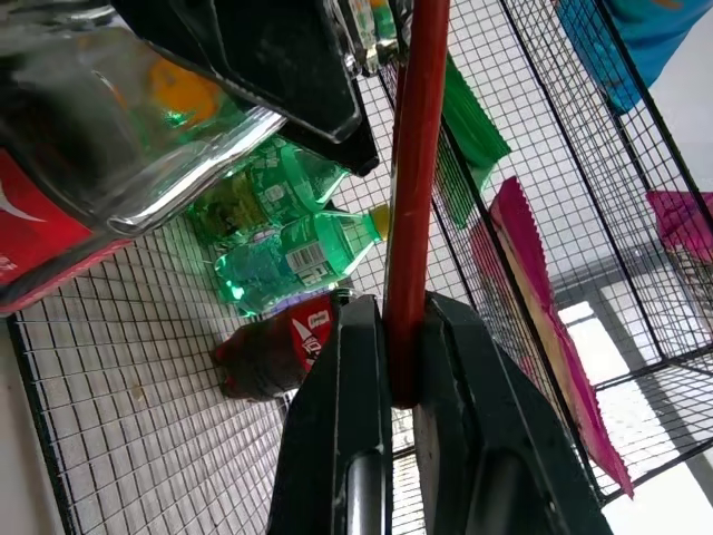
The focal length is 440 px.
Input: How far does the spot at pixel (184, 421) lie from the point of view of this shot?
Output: About 25.4 centimeters.
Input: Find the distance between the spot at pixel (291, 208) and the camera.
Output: It's about 36.4 centimeters away.
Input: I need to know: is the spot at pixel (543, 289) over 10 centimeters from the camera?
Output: Yes.
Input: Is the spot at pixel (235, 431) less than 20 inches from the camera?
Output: Yes.
